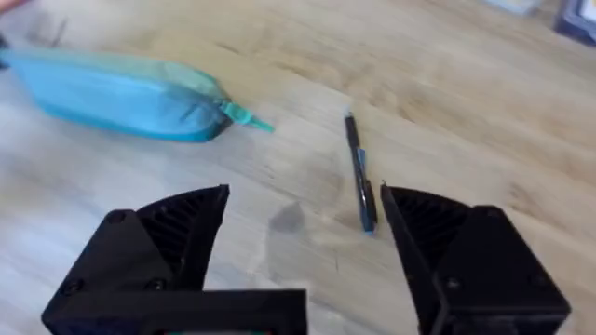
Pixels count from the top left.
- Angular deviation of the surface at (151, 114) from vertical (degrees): 24
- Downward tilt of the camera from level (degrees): 81
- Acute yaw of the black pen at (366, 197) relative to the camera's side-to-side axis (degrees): 82
